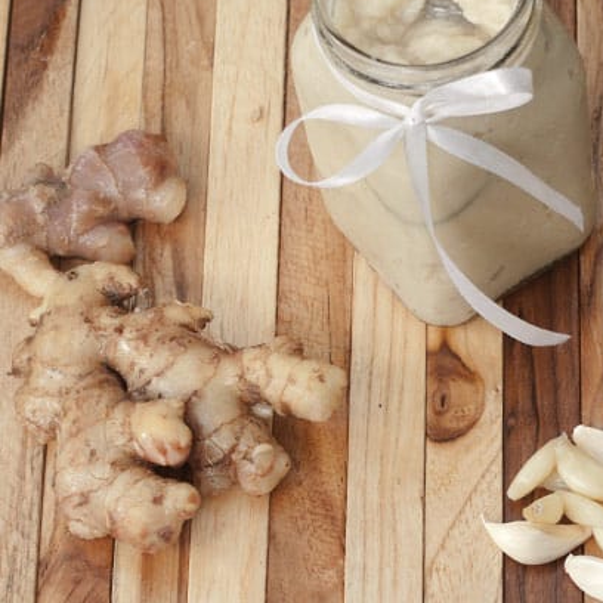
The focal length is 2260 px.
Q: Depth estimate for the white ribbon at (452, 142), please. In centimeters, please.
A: 56.9 cm
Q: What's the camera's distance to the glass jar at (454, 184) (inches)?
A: 23.0 in
